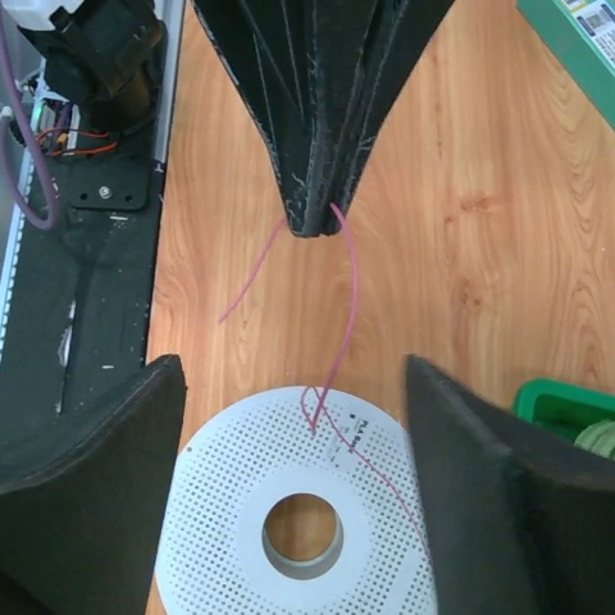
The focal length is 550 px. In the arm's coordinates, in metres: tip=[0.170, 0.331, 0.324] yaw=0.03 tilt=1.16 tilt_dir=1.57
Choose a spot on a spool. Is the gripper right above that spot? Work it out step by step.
Spool: at (253, 460)
Spot straight below the gripper: (270, 426)
Gap right in the image ≈ -0.012 m
Gap up in the image ≈ -0.024 m
Image right, in the arm's axes = (cos(yaw), sin(yaw)) = (cos(0.03), sin(0.03)) = (1.000, 0.030)
Image up, in the arm's axes = (-sin(yaw), cos(yaw)) = (-0.030, 1.000)
Move = gap right × image right + gap up × image up = -0.012 × (1.000, 0.030) + (-0.024) × (-0.030, 1.000) = (-0.011, -0.024) m
Target = tip + move = (0.170, 0.331) + (-0.011, -0.024) = (0.159, 0.307) m
Distance to move = √((-0.011)² + (-0.024)²) = 0.026 m
Lined up (within 0.02 m)? 0.026 ≥ 0.02, so no
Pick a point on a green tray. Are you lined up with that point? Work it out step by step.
Green tray: at (561, 406)
Spot straight below the gripper: (270, 426)
Gap right in the image ≈ 0.218 m
Gap up in the image ≈ 0.014 m
Image right, in the arm's axes = (cos(yaw), sin(yaw)) = (cos(0.03), sin(0.03)) = (1.000, 0.030)
Image up, in the arm's axes = (-sin(yaw), cos(yaw)) = (-0.030, 1.000)
Move = gap right × image right + gap up × image up = 0.218 × (1.000, 0.030) + 0.014 × (-0.030, 1.000) = (0.218, 0.021) m
Target = tip + move = (0.170, 0.331) + (0.218, 0.021) = (0.388, 0.352) m
Distance to move = √(0.218² + 0.021²) = 0.219 m
Lined up (within 0.02 m)? 0.219 ≥ 0.02, so no
